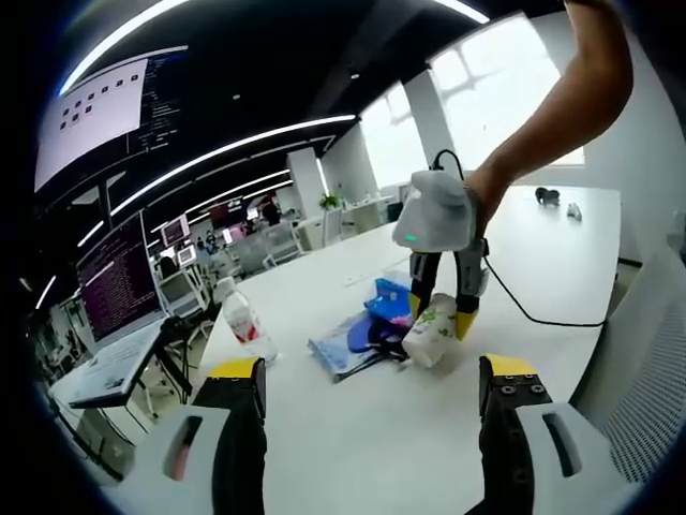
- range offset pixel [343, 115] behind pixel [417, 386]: 148.5 inches
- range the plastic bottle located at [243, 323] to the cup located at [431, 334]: 11.7 inches
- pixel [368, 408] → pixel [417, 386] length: 2.7 inches
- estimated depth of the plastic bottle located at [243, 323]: 13.2 inches
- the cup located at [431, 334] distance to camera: 10.2 inches
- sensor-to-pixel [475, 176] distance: 8.7 inches
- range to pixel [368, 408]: 9.6 inches
